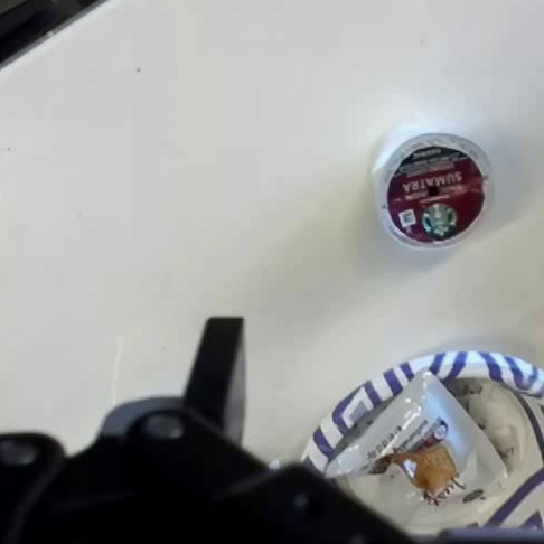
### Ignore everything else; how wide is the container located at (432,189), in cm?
4.4cm

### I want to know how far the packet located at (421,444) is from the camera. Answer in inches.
15.2in

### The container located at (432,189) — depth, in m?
0.331m

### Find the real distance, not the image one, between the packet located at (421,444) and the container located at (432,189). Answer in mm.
128mm

